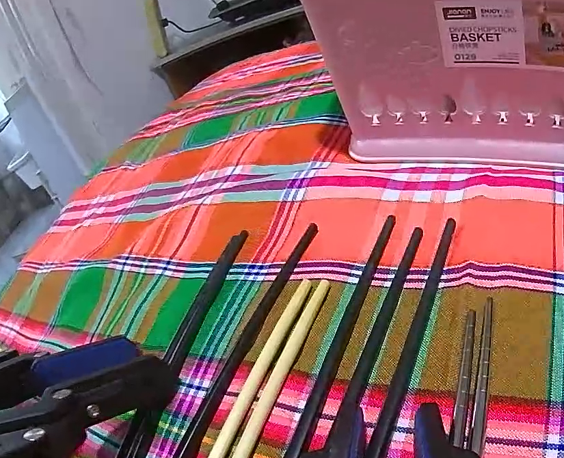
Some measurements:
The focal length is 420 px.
When you look at this photo, can you tell me which of the two, the spot at pixel (227, 37) or the spot at pixel (315, 27), is positioned farther away from the camera that took it?
Answer:
The spot at pixel (227, 37)
When you look at this photo, can you tell me which of the two, the spot at pixel (504, 160) or the spot at pixel (448, 290), is positioned farther away from the camera that took it?
Answer:
The spot at pixel (504, 160)
When you look at this photo, can you tell me which of the two, the spot at pixel (302, 402) or the spot at pixel (98, 265), is positioned farther away from the camera that took it?
Answer:
The spot at pixel (98, 265)
I'd like the distance from the camera to the spot at pixel (321, 116).
Answer:
Approximately 0.297 meters
How far would I have to move to get from the spot at pixel (227, 37) to the spot at pixel (315, 27) in a straight line?
Answer:
Approximately 1.197 meters
How far would I have to move to get from the spot at pixel (448, 290) to the spot at pixel (504, 160) in a straight line?
Answer:
Approximately 0.091 meters
